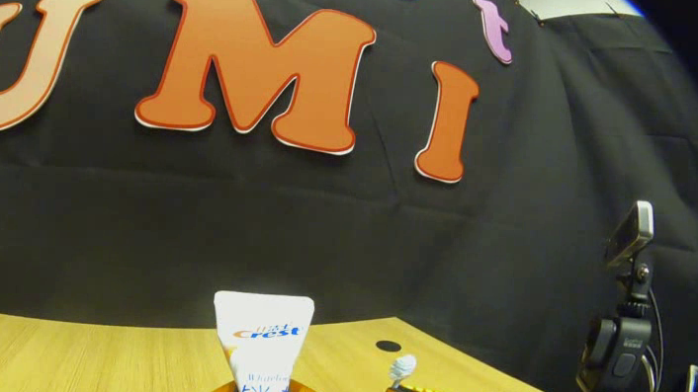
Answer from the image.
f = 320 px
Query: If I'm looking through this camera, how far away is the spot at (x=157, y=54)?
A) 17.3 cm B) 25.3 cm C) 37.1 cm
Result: C
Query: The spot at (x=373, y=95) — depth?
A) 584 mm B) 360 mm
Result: A
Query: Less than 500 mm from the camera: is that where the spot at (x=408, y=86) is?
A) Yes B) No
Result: B
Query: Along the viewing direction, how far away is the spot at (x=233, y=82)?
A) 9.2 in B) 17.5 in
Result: B
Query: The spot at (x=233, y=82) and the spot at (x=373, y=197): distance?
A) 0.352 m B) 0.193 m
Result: A
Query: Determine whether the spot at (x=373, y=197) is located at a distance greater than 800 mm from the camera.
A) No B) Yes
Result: A
